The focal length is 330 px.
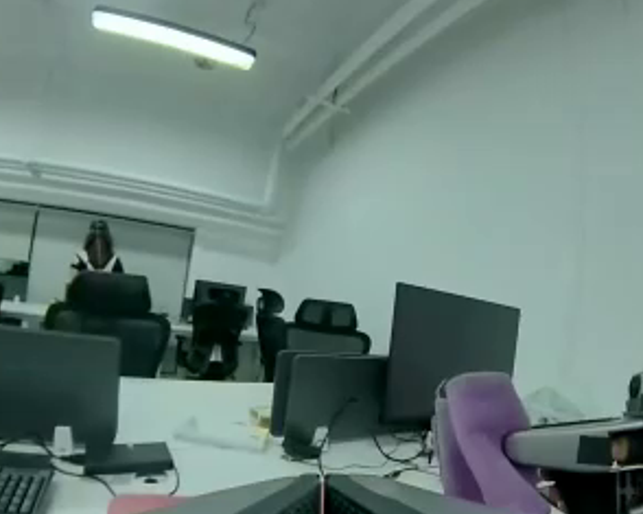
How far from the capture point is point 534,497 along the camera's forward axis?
0.559ft

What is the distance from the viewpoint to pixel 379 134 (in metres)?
2.614

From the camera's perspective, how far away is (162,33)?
2.022m

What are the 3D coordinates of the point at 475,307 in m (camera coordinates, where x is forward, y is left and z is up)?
(0.954, -0.475, -0.145)

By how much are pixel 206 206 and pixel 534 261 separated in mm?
3069

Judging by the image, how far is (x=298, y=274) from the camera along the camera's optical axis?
343.0 cm

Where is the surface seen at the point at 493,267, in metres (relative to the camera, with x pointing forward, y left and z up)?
(1.490, -0.822, -0.035)

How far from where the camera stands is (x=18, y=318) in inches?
92.94

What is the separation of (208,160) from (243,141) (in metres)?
0.443

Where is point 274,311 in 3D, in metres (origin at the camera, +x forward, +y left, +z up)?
(2.170, 0.316, -0.362)

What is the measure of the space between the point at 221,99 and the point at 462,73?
249.5cm

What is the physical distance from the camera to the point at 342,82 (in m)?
2.509

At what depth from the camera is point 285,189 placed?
3857 millimetres

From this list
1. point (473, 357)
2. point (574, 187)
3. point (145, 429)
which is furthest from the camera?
point (574, 187)

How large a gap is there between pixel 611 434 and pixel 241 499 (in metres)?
0.237

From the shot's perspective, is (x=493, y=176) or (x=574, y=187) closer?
(x=574, y=187)

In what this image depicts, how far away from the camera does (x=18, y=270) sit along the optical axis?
9.181 ft

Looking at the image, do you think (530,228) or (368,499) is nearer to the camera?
(368,499)

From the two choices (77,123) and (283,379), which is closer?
(283,379)

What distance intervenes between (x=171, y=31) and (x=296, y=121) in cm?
143.7

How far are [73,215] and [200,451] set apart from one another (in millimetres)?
3618

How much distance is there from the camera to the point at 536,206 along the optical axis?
1.342 meters

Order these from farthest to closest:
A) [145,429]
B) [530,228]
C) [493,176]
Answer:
[493,176]
[530,228]
[145,429]
